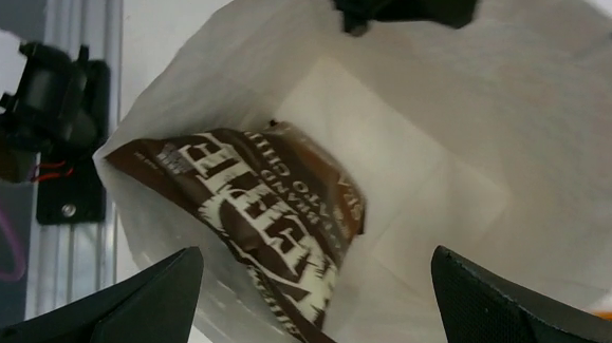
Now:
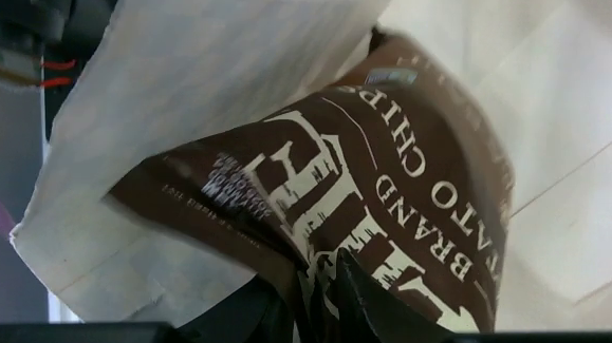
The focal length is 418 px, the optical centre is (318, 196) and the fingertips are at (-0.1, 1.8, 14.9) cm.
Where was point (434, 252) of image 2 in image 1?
[299, 208]
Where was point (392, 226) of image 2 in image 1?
[276, 191]
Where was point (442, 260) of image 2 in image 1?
[303, 212]
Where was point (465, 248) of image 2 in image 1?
[315, 211]
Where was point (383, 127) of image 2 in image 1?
[256, 148]
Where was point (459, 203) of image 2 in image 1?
[309, 192]
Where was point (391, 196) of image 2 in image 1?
[273, 180]
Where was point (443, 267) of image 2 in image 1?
[303, 215]
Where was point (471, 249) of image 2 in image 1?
[317, 212]
